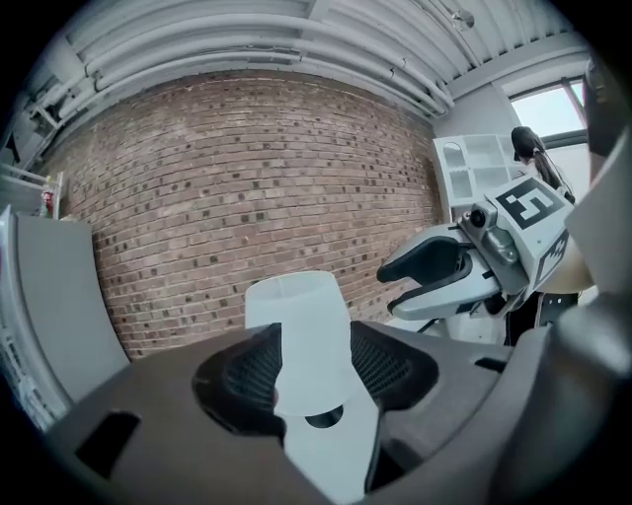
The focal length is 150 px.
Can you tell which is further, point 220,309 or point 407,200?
point 407,200

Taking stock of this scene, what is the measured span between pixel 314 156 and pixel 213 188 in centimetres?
61.9

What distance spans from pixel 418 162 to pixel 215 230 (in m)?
1.84

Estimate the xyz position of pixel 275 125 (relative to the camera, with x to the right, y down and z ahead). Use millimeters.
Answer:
(-264, -776, 745)

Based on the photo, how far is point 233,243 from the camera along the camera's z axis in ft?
2.33

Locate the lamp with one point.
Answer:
(295, 329)

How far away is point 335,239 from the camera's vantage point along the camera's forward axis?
0.92m

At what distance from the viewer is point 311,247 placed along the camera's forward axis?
33.98 inches

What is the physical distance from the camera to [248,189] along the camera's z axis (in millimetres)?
722

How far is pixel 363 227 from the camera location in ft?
3.25

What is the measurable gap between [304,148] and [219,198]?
58.3cm

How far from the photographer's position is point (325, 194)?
880 mm

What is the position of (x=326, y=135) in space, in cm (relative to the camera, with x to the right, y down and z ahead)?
(5.9, -78.6, 86.7)

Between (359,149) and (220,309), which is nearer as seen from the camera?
(220,309)

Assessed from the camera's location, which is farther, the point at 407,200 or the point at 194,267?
the point at 407,200

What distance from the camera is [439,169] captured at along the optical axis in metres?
1.05

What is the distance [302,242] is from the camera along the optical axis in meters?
0.84

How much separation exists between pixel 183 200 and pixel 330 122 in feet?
3.49
